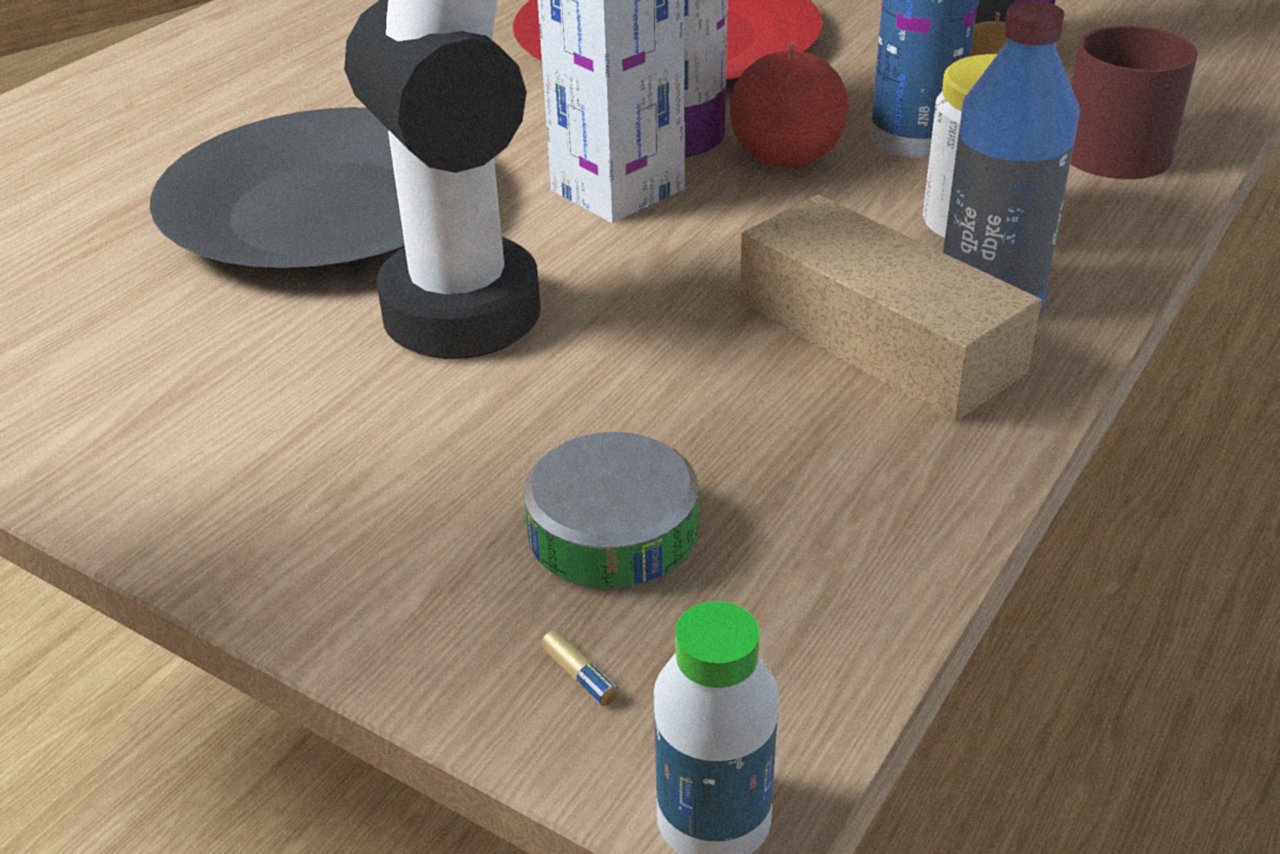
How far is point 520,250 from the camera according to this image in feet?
2.765

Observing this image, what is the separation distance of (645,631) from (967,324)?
0.250 metres

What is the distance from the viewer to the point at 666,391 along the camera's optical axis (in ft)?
2.575

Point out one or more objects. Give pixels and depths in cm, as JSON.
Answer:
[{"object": "plate", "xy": [285, 192], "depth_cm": 97.2}, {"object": "bottle", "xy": [715, 734], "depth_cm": 49.4}]

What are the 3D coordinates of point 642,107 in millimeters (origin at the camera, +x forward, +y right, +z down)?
(905, 2, -209)

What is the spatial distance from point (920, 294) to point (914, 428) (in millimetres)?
75

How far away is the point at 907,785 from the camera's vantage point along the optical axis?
129.6 centimetres

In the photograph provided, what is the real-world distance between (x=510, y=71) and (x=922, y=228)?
1.067 ft

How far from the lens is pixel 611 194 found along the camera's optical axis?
3.024 feet

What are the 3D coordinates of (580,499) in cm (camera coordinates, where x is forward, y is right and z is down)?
(66.0, -2.8, 3.5)

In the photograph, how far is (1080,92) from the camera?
3.141ft

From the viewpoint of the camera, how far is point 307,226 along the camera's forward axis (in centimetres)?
93.4

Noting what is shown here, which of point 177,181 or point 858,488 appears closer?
point 858,488

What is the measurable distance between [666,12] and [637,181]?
0.113m

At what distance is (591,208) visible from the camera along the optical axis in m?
0.946

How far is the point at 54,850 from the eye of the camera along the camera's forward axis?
126.0cm

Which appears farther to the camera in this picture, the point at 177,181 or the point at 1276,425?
the point at 1276,425

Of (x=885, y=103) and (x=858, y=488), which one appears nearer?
(x=858, y=488)
